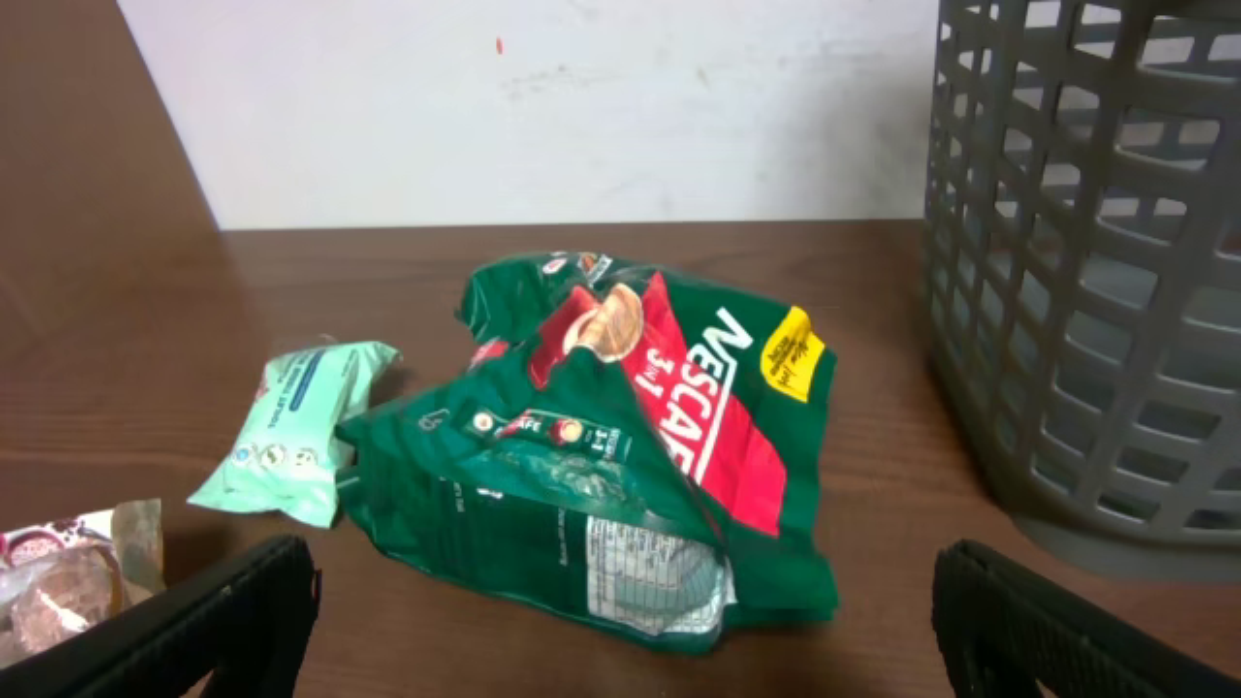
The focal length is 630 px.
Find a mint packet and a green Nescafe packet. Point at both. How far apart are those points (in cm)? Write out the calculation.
Mint packet: pixel (293, 427), depth ~ 33.4 cm
Green Nescafe packet: pixel (604, 446), depth ~ 24.1 cm
Gap across the image ~ 16.9 cm
Depth gap = 33.4 - 24.1 = 9.3 cm
Distance = sqrt(gap across the image**2 + depth gap**2) = sqrt(16.9**2 + 9.3**2) = 19.3 cm
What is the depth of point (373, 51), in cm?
56.1
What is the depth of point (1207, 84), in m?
0.16
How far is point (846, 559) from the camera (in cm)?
28.7
